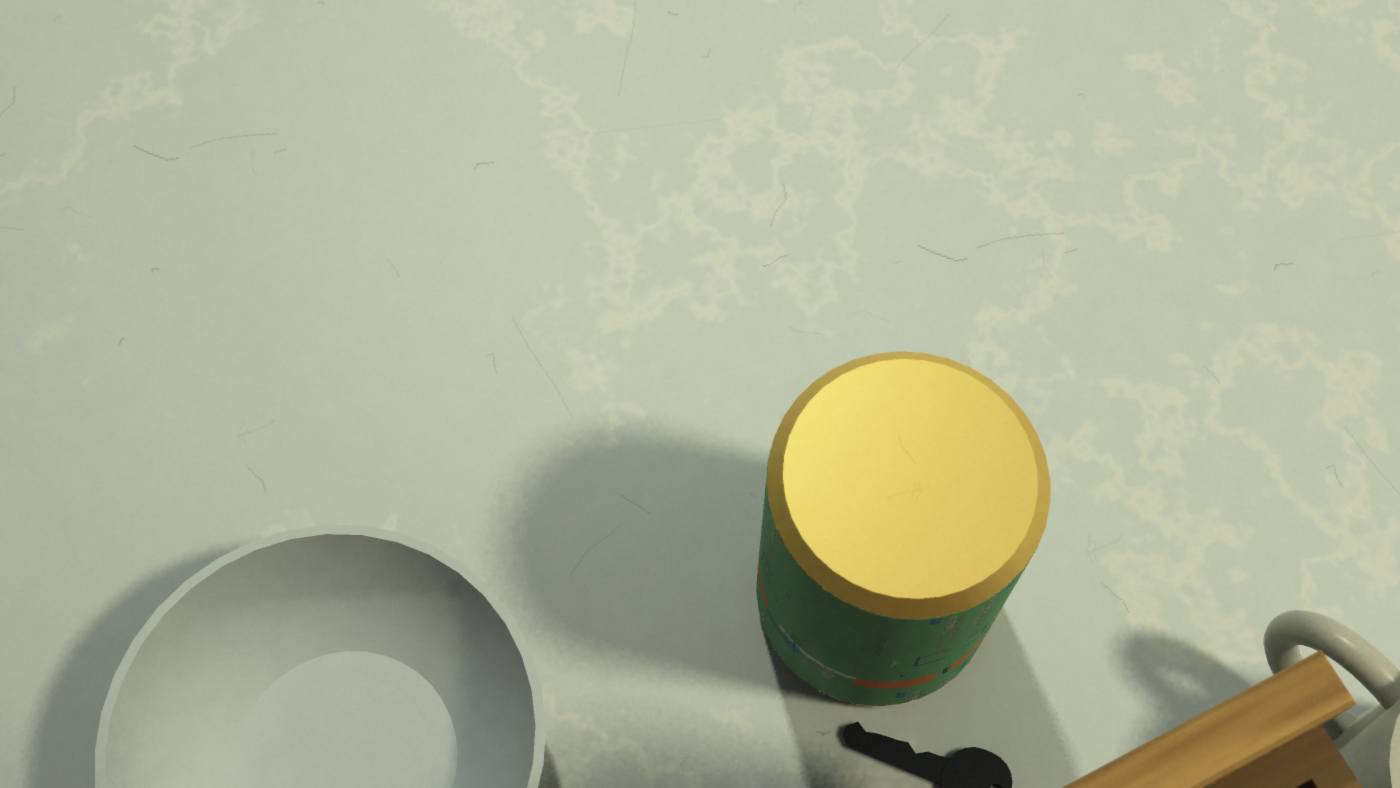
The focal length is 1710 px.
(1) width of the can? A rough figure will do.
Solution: 71 mm
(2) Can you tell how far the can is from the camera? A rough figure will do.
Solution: 437 mm
